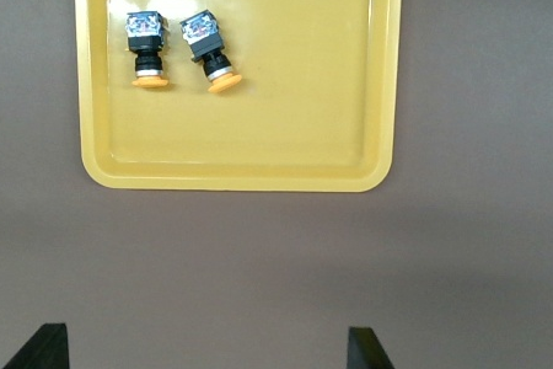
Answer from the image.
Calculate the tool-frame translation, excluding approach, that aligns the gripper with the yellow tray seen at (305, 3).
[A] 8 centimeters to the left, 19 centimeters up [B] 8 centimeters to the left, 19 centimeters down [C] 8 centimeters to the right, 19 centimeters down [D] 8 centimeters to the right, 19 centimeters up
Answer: D
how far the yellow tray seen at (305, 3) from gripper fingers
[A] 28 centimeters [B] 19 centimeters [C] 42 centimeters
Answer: C
